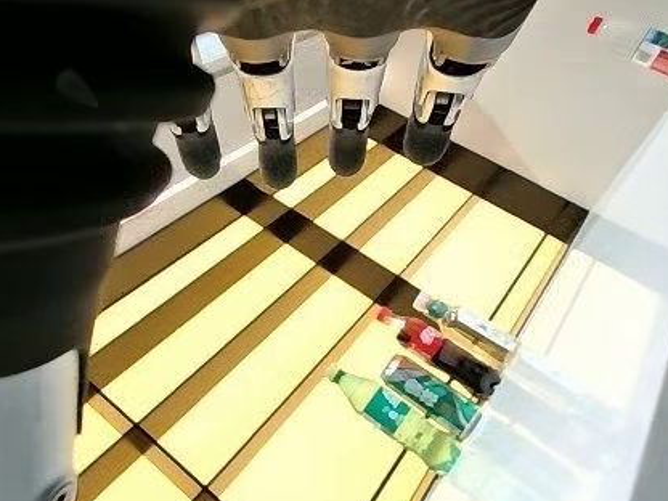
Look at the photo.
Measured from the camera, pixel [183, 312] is 998mm away.
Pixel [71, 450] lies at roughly 74mm from the camera.
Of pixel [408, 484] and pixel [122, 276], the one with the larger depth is pixel [122, 276].
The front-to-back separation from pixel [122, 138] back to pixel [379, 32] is 39mm.
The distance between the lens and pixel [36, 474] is 68mm.
